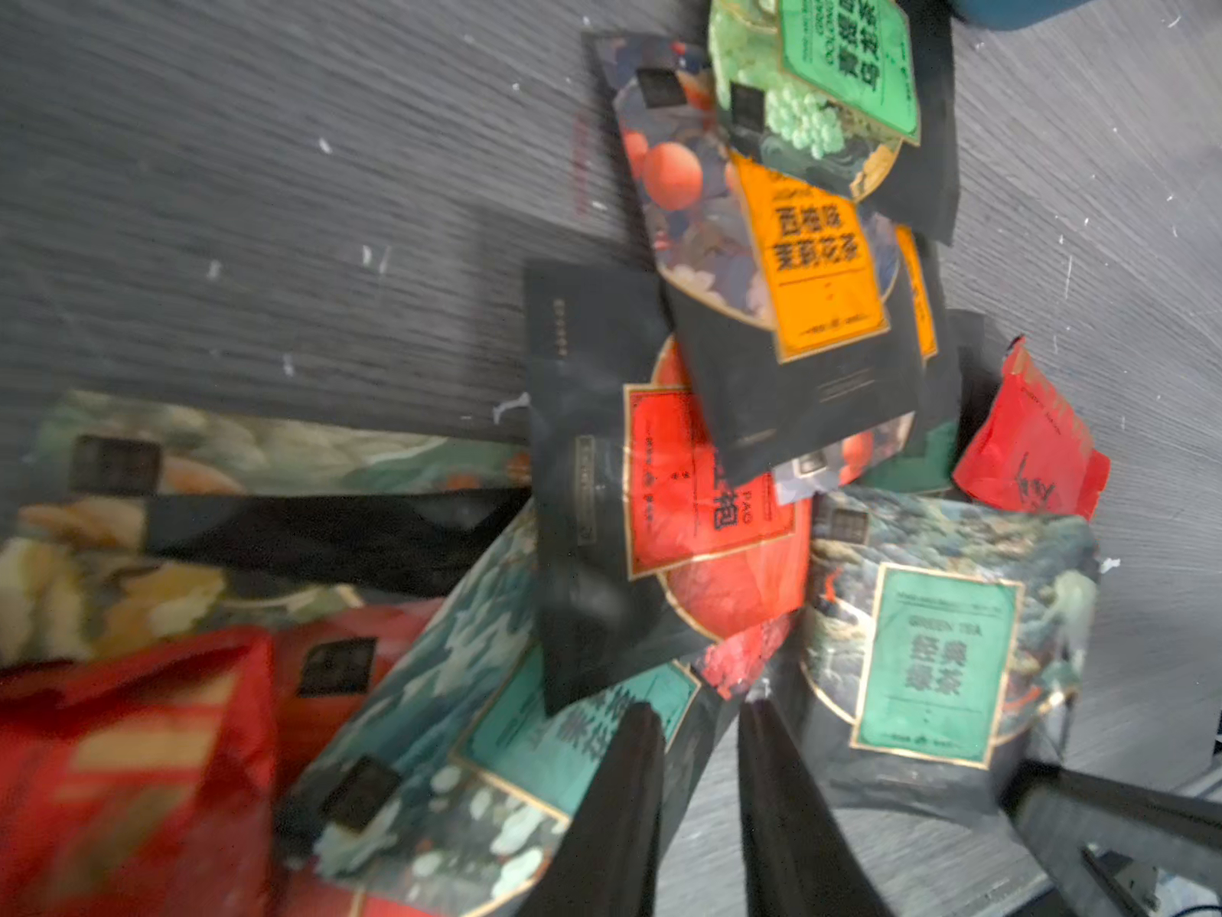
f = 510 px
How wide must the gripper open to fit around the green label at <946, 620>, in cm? about 3.4 cm
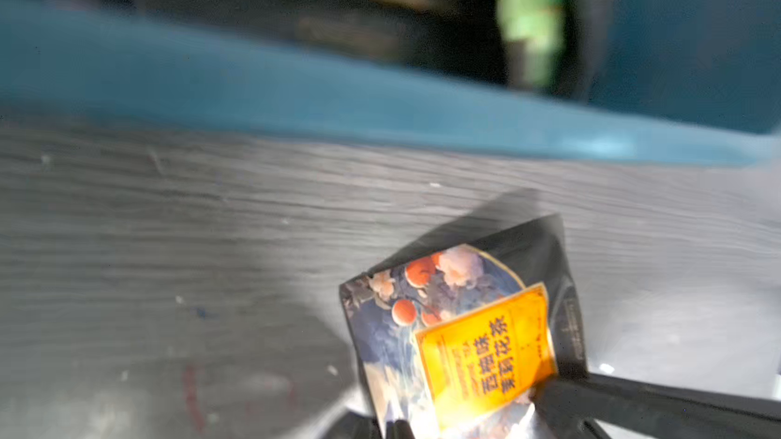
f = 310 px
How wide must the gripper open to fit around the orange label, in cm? about 3.3 cm
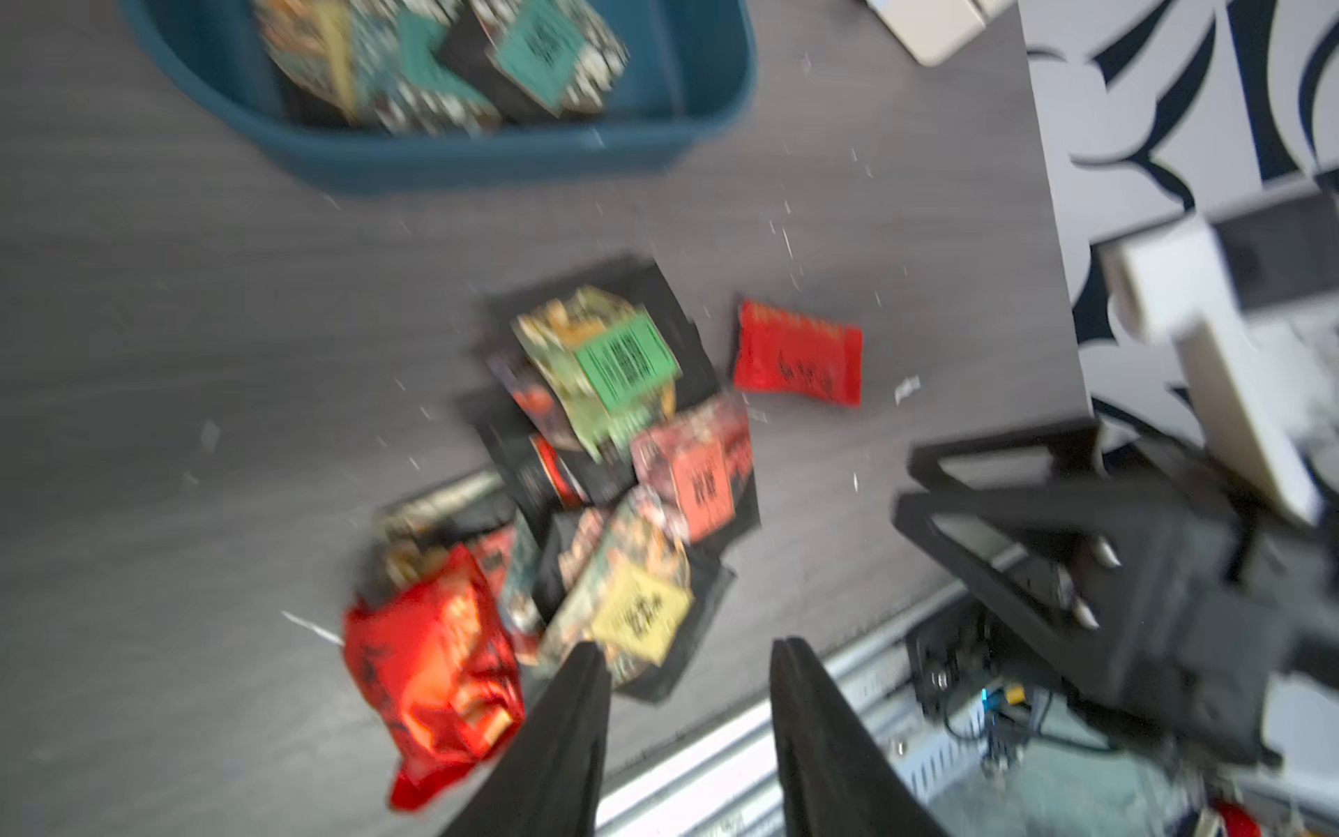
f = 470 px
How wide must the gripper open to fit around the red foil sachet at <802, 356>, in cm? about 5.1 cm
